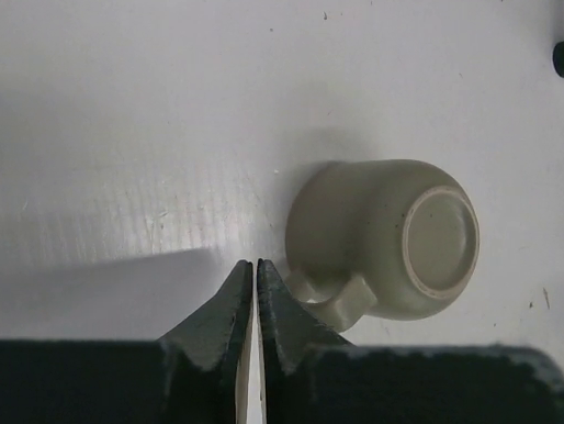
- What's the distance to pixel column 145, row 275 from the camera position? (Unit: millimeters)
- 153mm.
- What's the distance to pixel column 19, row 310 from the camera position? (Unit: millimeters)
- 133mm.
- What's the distance to pixel column 495, row 190 from the camera position? (Unit: millimeters)
- 253mm.
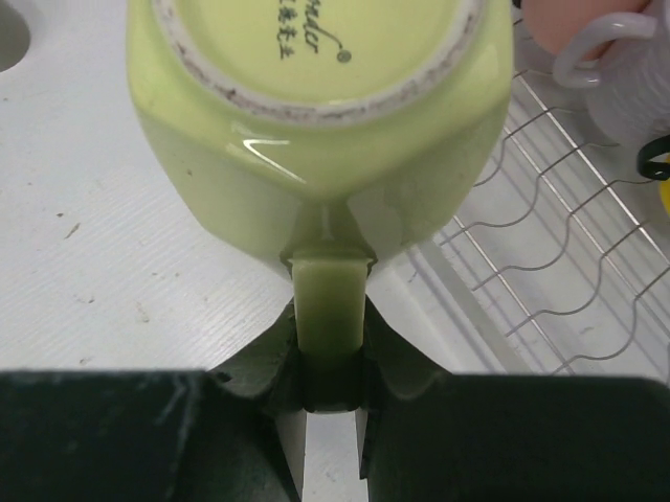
- What's the distance to pixel column 163, row 173 from the camera position? (Unit: millimeters)
- 325mm.
- What's the distance to pixel column 564, row 228 from the camera position? (Unit: millimeters)
- 353mm.
- What's the distance to pixel column 492, row 351 from the camera position? (Unit: millimeters)
- 319mm.
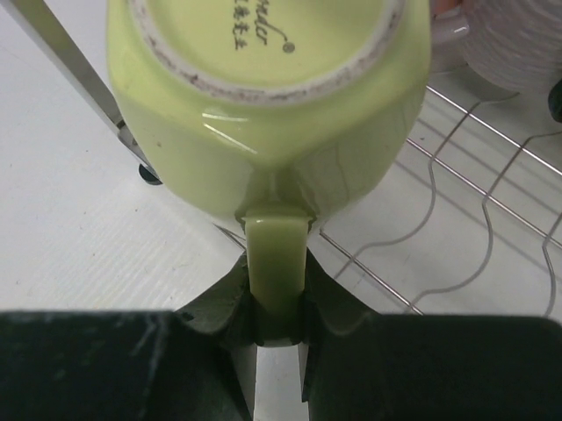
- What's the distance to pixel column 40, row 241 from the camera position? (Unit: millimeters)
- 244mm.
- What's the distance to pixel column 535, row 312 from the camera position? (Unit: millimeters)
- 218mm.
- What's the distance to pixel column 428, row 242 from the camera position? (Unit: millimeters)
- 234mm.
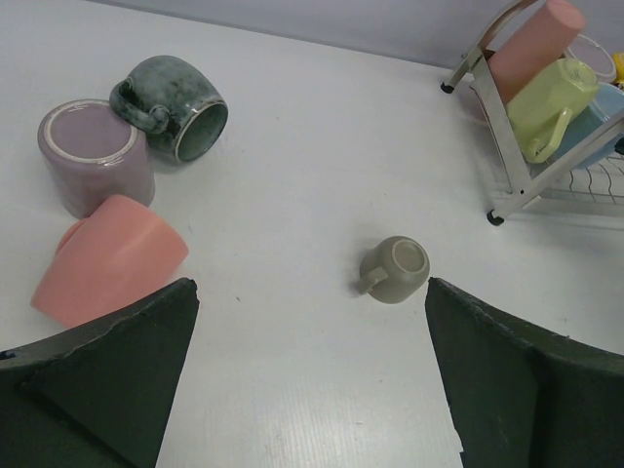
- What's the distance to pixel column 130, row 432 from the camera position? (Unit: millimeters)
- 94mm.
- What's the distance to pixel column 355, row 320 from the camera position? (Unit: millimeters)
- 400mm.
- What's the distance to pixel column 455, row 111 from the camera position? (Unit: millimeters)
- 626mm.
